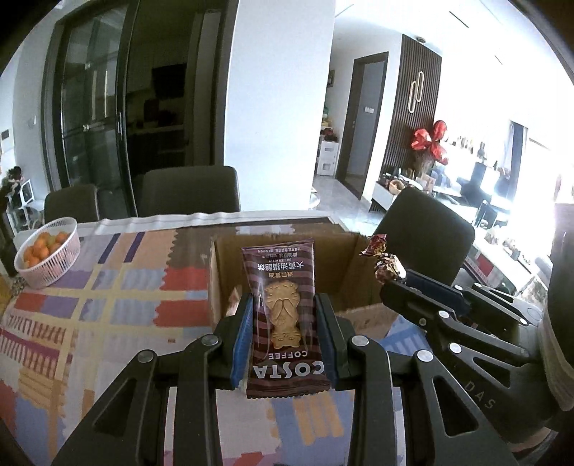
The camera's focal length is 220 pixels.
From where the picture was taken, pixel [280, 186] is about 144.4 centimetres away.
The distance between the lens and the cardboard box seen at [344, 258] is 35.8 centimetres.
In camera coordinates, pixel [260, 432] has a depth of 20.4 centimetres.
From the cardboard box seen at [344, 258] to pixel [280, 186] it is 116.8 centimetres.
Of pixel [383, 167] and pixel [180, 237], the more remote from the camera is pixel [383, 167].
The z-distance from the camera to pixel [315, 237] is 32.1 centimetres.
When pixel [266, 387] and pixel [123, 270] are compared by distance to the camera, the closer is pixel [266, 387].
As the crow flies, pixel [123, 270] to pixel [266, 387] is 46.7 centimetres.
